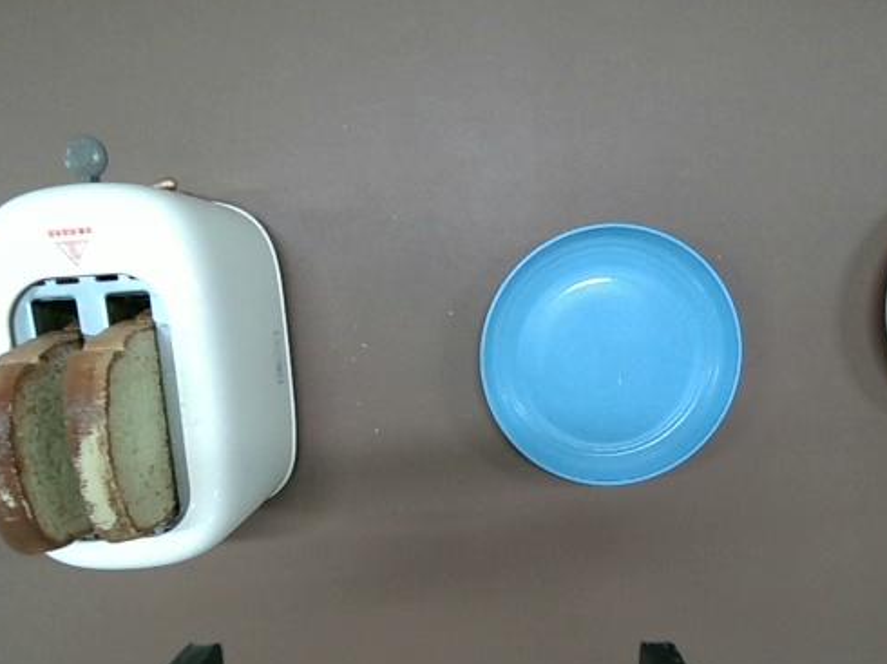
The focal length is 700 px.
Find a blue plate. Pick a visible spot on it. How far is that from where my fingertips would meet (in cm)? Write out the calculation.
Where the fingertips would meet: at (434, 658), depth ≈ 16.4 cm
Blue plate: at (612, 351), depth ≈ 54.7 cm
Forward = object depth - fingertip depth = 54.7 - 16.4 = 38.3 cm
Right of the fingertips ≈ 11.5 cm
Down from the fingertips ≈ -9.4 cm
Total distance = √(forward² + right² + down²) = √(38.3² + 11.5² + (-9.4)²) = 41.1 cm
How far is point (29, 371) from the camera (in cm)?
34.2
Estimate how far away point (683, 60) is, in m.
0.520
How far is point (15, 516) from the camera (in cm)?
33.0
